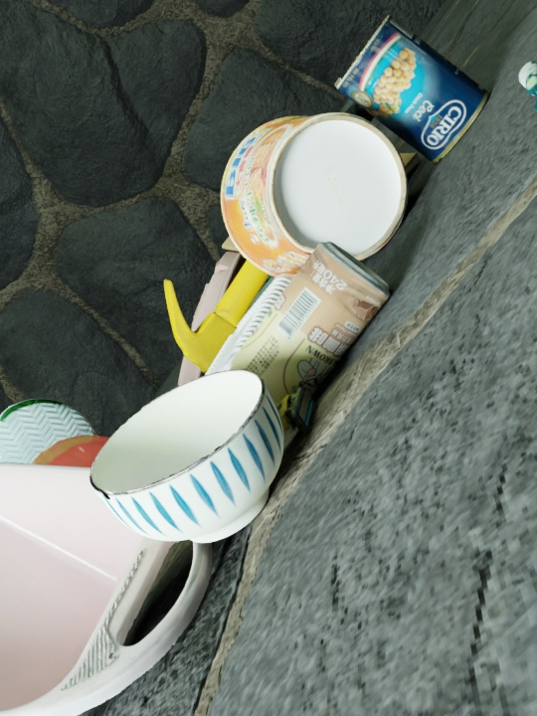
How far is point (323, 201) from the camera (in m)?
0.727
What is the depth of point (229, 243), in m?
0.955
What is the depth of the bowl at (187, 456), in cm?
53.9
